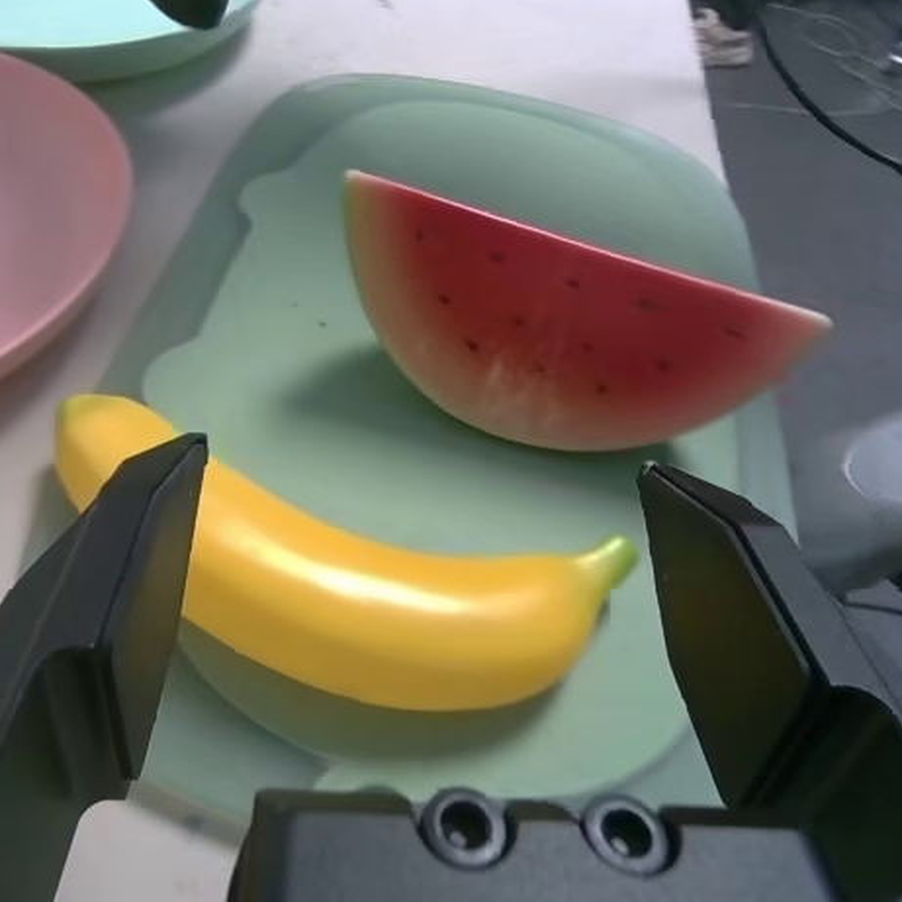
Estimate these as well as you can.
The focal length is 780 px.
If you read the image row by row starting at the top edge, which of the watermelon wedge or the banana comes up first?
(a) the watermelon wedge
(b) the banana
a

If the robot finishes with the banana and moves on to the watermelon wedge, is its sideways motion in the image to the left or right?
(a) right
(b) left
a

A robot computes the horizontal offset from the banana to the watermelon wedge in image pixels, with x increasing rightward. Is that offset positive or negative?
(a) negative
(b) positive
b

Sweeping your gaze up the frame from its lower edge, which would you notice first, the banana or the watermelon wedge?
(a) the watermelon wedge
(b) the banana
b

